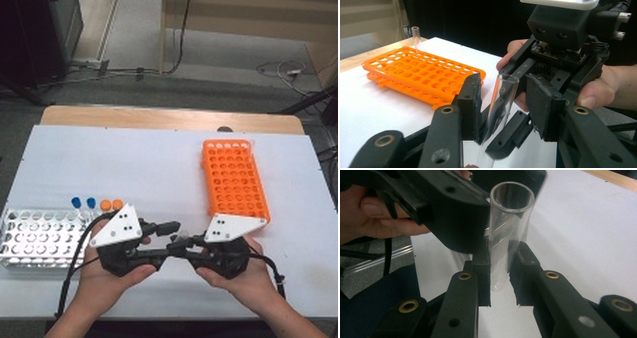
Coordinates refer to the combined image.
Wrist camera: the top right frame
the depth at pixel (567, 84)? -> ~12.6 centimeters
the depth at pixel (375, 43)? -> ~194.3 centimeters
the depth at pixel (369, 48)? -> ~182.6 centimeters
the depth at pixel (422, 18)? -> ~135.9 centimeters
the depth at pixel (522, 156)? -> ~25.0 centimeters
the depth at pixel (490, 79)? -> ~42.0 centimeters
